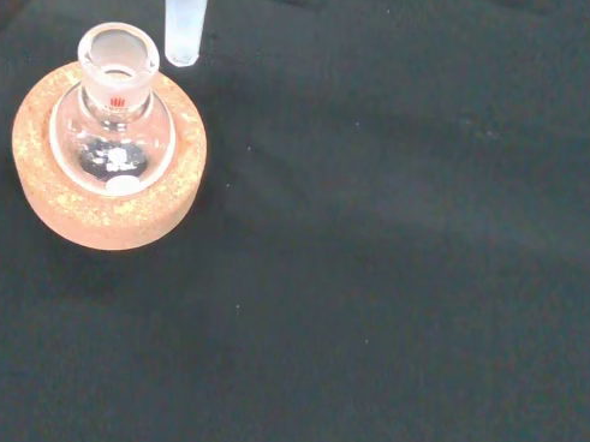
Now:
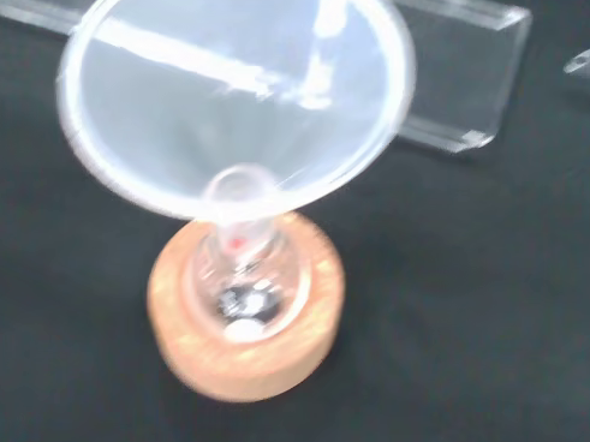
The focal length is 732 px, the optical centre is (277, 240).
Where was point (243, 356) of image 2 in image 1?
[123, 208]
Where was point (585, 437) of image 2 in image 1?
[416, 241]
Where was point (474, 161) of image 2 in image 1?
[308, 0]
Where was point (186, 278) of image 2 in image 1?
[53, 138]
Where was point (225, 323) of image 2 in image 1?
[103, 179]
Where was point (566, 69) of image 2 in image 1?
out of view
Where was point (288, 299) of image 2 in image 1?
[159, 151]
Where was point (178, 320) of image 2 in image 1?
[52, 181]
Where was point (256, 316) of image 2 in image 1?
[132, 170]
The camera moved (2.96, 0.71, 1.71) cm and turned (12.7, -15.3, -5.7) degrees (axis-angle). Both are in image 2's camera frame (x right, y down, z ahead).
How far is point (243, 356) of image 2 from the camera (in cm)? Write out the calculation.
Match in image 1: (123, 208)
Lens distortion: small
Without the rotation = (123, 208) rotated by (-12.7, 15.3, 5.7) degrees = (316, 366)
Shift in x = 316 - 243 = 73 px
Pixels from centre = 316 - 277 = 39 px
Depth = (focal length · move right - pixels from centre · move ahead) / shift = (732 · 2.96 - 39 · 1.71) / 73 = (2166.72 - 66.69) / 73 = 2100.03 / 73 = 28.8 cm
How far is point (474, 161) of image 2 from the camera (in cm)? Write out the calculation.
Match in image 1: (308, 0)
Lens distortion: small
Without the rotation = (308, 0) rotated by (-12.7, 15.3, 5.7) degrees = (521, 177)
Shift in x = 521 - 474 = 47 px
Pixels from centre = 521 - 277 = 244 px
Depth = (focal length · move right - pixels from centre · move ahead) / shift = (732 · 2.96 - 244 · 1.71) / 47 = (2166.72 - 417.24) / 47 = 1749.48 / 47 = 37.2 cm
